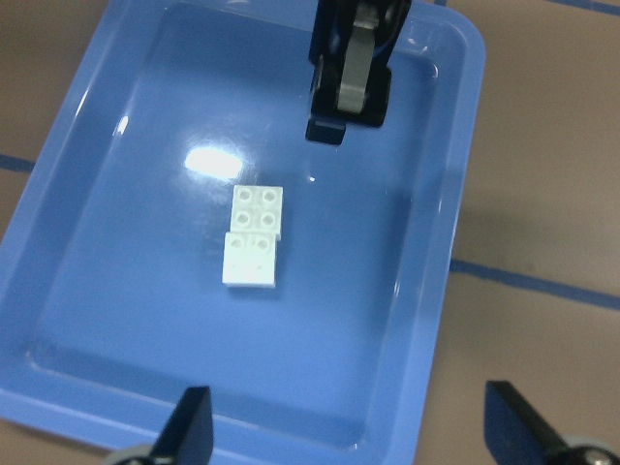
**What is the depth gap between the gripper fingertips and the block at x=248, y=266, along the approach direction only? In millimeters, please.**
121 mm.

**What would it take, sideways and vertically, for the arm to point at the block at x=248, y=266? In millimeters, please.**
Left 51 mm and up 23 mm.

